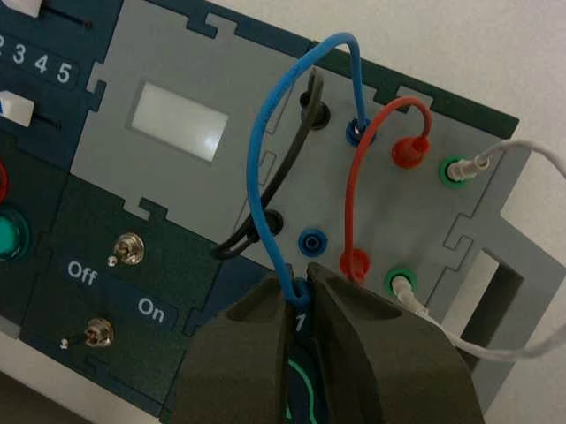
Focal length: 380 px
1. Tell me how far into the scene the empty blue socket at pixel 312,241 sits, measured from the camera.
18.4 centimetres
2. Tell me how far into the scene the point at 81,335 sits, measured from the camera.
20.0 centimetres
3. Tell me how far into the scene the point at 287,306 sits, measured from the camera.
9.9 centimetres
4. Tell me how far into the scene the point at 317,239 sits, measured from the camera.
18.2 centimetres
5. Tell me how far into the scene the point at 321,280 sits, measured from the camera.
11.6 centimetres
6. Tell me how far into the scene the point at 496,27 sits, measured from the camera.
24.0 centimetres
